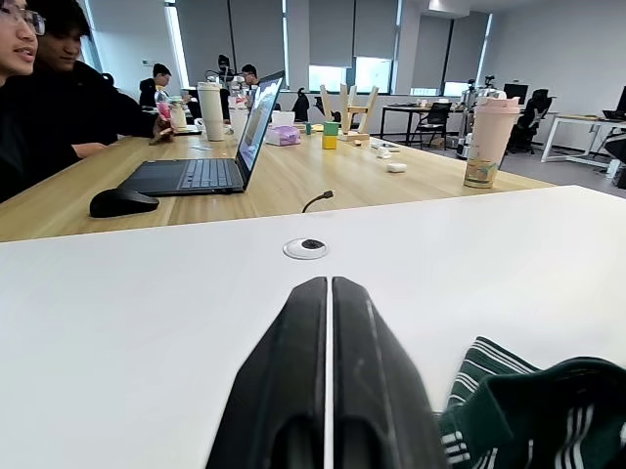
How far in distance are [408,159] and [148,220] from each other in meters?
0.693

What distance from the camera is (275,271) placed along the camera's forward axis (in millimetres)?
318

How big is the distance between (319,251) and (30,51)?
967mm

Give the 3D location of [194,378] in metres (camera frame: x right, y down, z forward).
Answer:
(-0.085, 0.083, 0.201)

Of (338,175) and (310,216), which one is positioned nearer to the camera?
(310,216)

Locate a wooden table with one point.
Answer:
[323, 177]

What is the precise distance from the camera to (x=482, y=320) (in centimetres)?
25.8

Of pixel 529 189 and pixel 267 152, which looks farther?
pixel 267 152

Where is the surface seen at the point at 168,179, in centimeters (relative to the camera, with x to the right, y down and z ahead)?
(-30.2, -15.3, 59.3)

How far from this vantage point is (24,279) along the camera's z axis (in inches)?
11.51

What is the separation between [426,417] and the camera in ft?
0.182

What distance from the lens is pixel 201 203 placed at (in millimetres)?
507

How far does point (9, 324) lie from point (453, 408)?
0.342m

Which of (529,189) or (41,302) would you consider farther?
(529,189)

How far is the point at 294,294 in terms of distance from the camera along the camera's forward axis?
82 mm

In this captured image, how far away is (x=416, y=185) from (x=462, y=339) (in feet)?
1.505

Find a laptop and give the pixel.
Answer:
(211, 160)

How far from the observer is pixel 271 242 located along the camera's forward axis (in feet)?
1.221

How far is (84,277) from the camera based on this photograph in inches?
11.69
